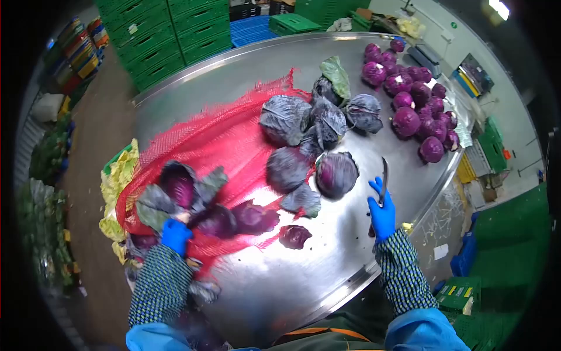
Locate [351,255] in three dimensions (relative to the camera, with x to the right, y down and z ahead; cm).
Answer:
(19.8, 25.5, 49.2)

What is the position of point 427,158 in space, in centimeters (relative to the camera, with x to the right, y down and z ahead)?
(61.8, -6.8, 61.4)

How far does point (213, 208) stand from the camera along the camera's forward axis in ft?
1.432

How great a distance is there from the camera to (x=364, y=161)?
1.990ft

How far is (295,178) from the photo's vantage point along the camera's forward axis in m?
0.450

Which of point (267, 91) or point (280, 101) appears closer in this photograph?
point (280, 101)

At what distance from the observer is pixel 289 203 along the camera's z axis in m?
0.501

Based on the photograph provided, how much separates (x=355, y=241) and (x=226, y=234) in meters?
0.384

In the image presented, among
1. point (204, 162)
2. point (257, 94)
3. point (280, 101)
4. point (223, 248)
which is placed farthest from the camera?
point (257, 94)

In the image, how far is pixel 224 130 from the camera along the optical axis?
0.559 metres

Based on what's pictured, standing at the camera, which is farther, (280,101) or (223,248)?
(280,101)

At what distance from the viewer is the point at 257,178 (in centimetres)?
51.9

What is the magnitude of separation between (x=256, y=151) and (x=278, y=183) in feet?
0.501

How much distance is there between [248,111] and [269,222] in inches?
14.54

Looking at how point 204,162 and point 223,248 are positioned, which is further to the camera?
point 204,162

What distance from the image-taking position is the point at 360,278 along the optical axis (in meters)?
0.471

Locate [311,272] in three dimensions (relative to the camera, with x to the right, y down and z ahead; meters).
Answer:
(0.071, 0.287, 0.463)

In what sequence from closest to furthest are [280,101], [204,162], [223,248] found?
[223,248], [280,101], [204,162]

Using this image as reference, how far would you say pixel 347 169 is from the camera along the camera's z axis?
0.452 meters

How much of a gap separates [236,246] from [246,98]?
49.9 cm

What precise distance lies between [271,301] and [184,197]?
0.399 metres

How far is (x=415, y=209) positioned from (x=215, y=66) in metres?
1.087

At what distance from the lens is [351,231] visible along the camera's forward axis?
1.683 feet
